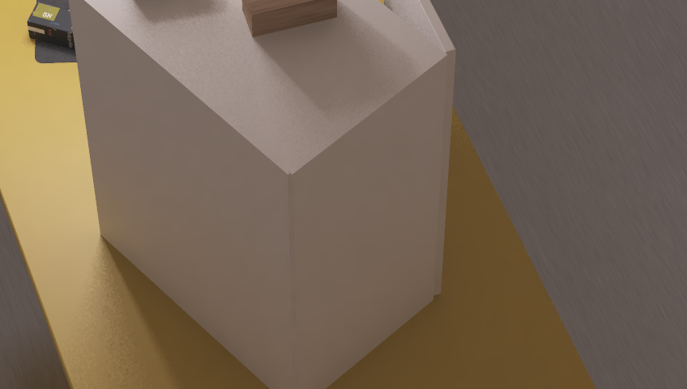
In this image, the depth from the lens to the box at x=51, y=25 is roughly 3.8 m.
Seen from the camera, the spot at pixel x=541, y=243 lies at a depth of 4.5 m.
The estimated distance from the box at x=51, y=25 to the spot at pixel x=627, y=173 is 1.3 m.
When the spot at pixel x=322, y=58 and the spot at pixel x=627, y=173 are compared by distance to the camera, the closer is the spot at pixel x=322, y=58.
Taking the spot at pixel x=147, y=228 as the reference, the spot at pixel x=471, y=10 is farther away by 1.4 m.
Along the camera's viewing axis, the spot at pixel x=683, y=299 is 4.4 m out.
